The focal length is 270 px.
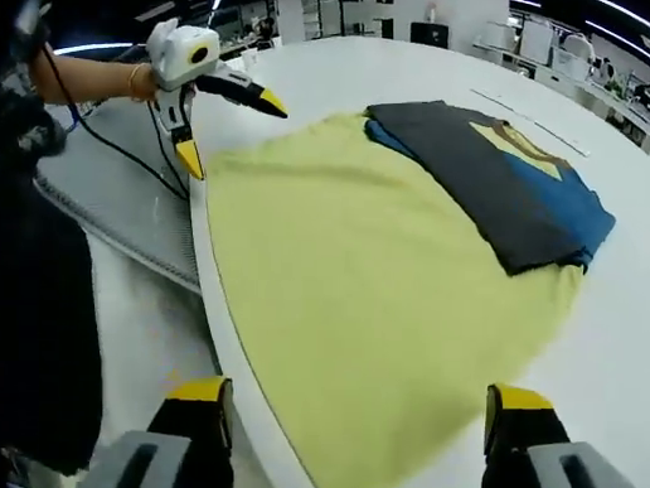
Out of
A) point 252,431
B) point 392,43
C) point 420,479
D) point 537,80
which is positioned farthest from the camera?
point 537,80

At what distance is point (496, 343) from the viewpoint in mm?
128

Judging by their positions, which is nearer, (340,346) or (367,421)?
(367,421)

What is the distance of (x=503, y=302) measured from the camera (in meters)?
0.145

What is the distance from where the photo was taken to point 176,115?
0.242 meters

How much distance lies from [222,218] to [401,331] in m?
0.184

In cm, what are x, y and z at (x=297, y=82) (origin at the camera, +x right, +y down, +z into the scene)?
(-7.2, -37.2, 53.2)

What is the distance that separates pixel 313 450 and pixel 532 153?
15.87 inches

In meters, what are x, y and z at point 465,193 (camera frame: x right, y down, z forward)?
(0.127, -0.048, 0.217)

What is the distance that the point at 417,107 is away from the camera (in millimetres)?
350

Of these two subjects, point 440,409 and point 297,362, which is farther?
point 297,362

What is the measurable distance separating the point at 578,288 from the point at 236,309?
264mm

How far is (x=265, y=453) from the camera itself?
11.2 cm

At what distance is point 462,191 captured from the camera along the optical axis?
21.9 centimetres

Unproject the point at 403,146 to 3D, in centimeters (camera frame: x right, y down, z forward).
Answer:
(8.7, -11.2, 27.9)

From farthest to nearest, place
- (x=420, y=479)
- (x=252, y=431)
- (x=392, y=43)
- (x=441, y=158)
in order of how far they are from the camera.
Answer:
(x=392, y=43) → (x=441, y=158) → (x=252, y=431) → (x=420, y=479)

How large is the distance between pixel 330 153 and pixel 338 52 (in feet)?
2.841

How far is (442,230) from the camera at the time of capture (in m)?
0.192

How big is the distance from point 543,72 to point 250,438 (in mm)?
2549

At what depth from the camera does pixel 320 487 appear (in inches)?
3.72

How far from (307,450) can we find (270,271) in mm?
120

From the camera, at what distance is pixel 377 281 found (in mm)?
169

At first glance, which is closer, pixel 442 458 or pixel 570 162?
pixel 442 458
